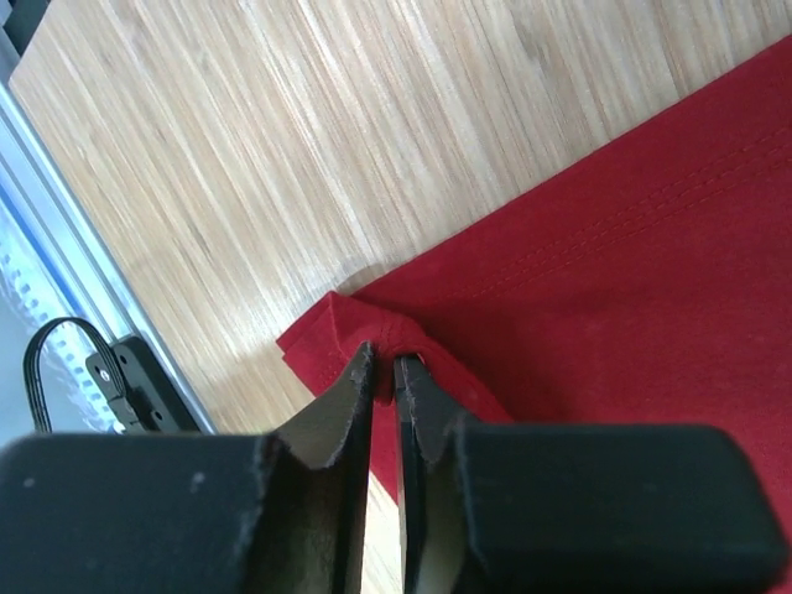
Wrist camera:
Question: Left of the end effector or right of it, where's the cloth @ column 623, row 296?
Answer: Right, no doubt.

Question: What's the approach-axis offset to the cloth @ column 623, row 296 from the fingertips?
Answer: Approximately 0.7 centimeters.

